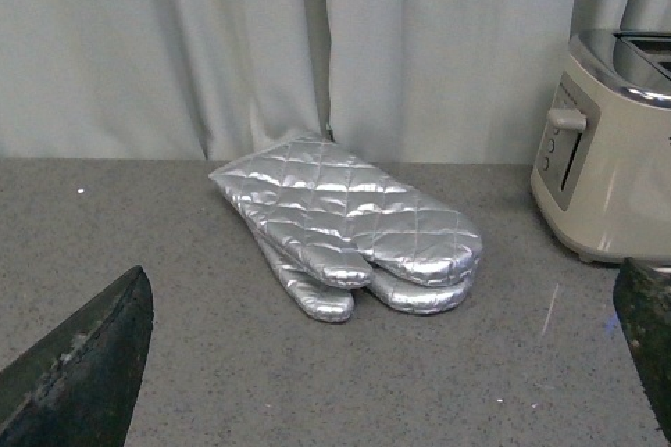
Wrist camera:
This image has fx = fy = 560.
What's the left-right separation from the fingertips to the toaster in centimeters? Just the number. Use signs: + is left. -26.3
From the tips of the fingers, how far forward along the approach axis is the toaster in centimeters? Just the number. 32.1
